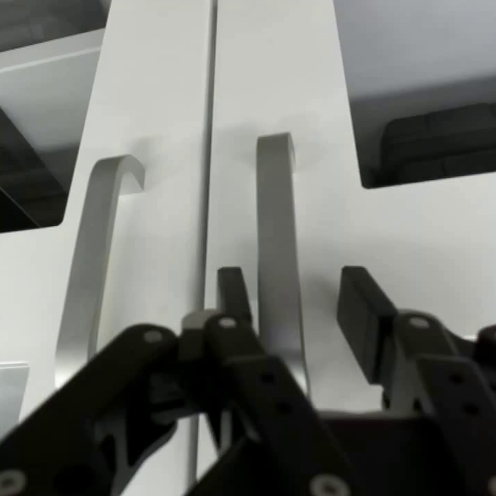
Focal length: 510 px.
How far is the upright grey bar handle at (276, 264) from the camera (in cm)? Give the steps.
Physical size: about 1.2 cm
Endpoints: (258, 266), (298, 263)
Apparent size = sqrt((298 - 258)^2 + (266 - 263)^2) = 40 px
Depth = focal length * physical size / apparent size = 510 * 1.2 / 40 = 15.3 cm
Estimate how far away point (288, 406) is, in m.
0.09
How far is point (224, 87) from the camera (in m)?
0.24
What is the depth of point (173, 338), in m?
0.12
